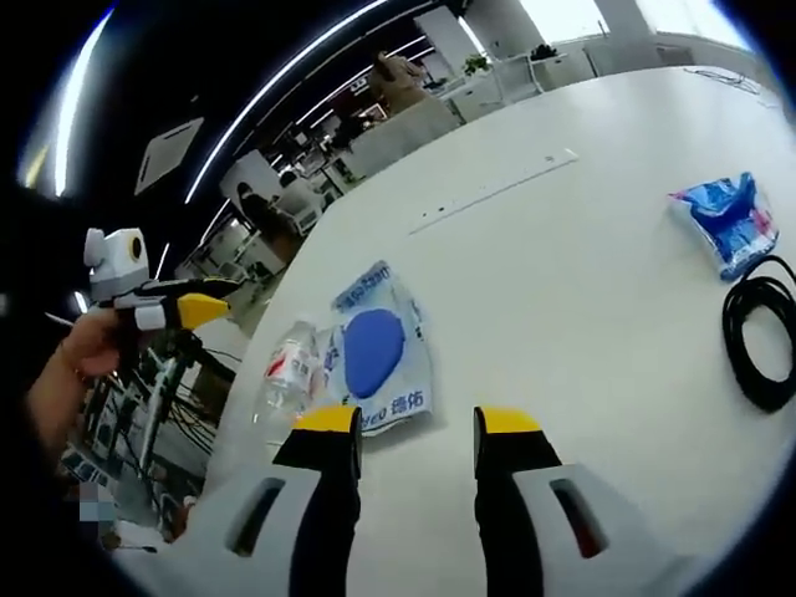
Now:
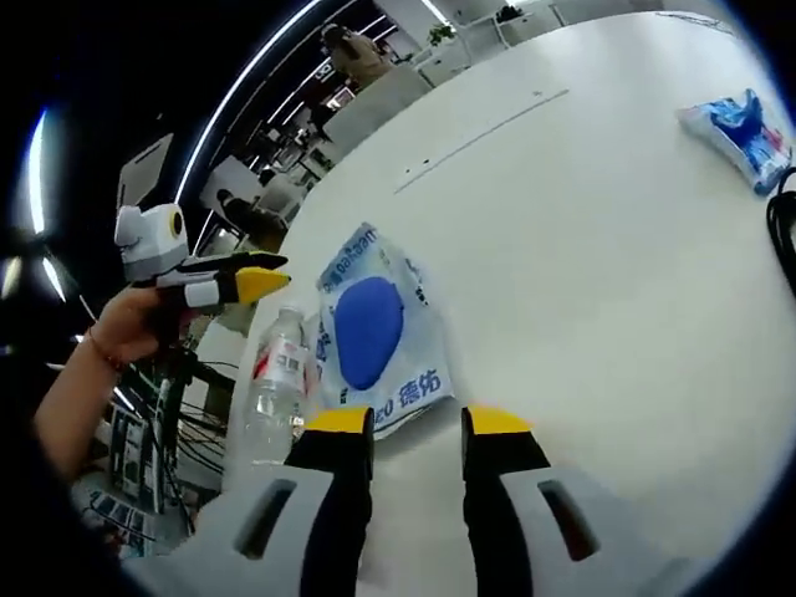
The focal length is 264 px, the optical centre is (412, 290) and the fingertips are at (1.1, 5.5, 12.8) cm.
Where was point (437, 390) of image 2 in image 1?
[420, 405]
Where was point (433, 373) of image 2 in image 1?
[419, 393]
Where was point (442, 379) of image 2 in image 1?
[425, 398]
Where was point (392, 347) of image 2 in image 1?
[391, 369]
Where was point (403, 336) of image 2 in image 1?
[401, 361]
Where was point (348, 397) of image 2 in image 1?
[349, 402]
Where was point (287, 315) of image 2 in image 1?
[302, 326]
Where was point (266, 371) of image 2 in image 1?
[280, 371]
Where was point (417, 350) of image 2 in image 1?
[410, 374]
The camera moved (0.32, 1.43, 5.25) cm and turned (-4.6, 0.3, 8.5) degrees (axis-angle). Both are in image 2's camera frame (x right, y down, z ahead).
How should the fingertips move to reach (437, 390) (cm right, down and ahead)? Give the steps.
In image 1: (420, 405)
Lens distortion: too large to triangulate
Estimated depth ≈ 13.1 cm
Right of the camera ≈ 1.3 cm
Down from the camera ≈ 5.3 cm
Offset = (right, down, depth) - fingertips = (1.3, 5.3, 13.1) - (1.1, 5.5, 12.8) = (0.2, -0.2, 0.3) cm
Between the fingers? yes
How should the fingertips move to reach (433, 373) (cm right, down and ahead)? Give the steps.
In image 1: (419, 393)
Lens distortion: small
With the camera's turn undone = (419, 393) rotated by (4.6, -0.3, -8.5) degrees = (431, 367)
Disparity in y = 367 - 373 = -6 px, too small to triangulate
Estimated depth ≈ 14.1 cm
Right of the camera ≈ 1.2 cm
Down from the camera ≈ 4.7 cm
Offset = (right, down, depth) - fingertips = (1.2, 4.7, 14.1) - (1.1, 5.5, 12.8) = (0.1, -0.8, 1.3) cm
Between the fingers? maybe
